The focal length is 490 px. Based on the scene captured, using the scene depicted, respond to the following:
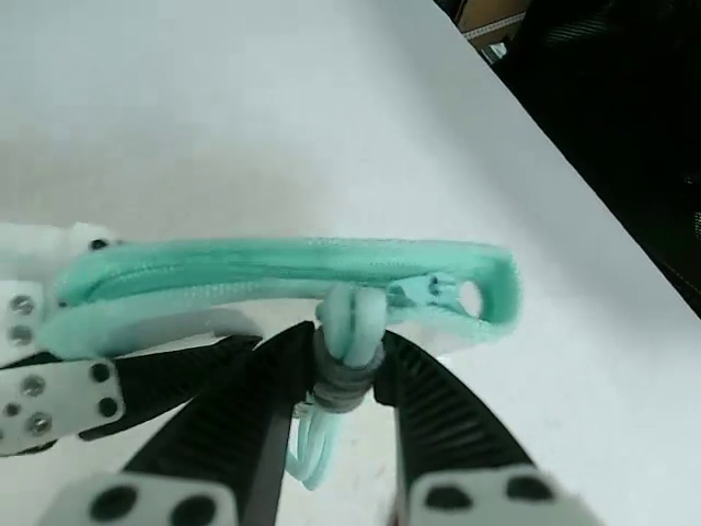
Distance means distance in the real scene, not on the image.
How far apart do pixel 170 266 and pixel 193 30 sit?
0.327 m

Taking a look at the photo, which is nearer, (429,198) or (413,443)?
(413,443)

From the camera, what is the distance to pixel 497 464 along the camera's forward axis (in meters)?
0.083

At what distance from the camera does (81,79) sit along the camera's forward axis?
352 mm

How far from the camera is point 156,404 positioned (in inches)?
6.15

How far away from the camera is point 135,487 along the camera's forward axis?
0.073 m

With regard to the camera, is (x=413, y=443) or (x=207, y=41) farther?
(x=207, y=41)

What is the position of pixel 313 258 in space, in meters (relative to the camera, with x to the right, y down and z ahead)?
(-0.014, -0.001, 0.138)

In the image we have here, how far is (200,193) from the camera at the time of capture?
0.347 m

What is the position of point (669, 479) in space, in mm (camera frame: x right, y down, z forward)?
(235, 165, 377)

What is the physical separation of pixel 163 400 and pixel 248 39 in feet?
1.106

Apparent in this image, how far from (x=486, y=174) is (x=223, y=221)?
0.225 m

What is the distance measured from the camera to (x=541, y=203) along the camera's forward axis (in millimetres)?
434

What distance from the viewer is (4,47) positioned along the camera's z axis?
0.344m

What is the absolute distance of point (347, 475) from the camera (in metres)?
0.311

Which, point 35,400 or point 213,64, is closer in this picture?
point 35,400

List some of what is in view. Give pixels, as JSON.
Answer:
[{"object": "teal zipper pull cord", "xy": [351, 318]}]

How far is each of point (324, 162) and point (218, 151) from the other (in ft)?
0.260
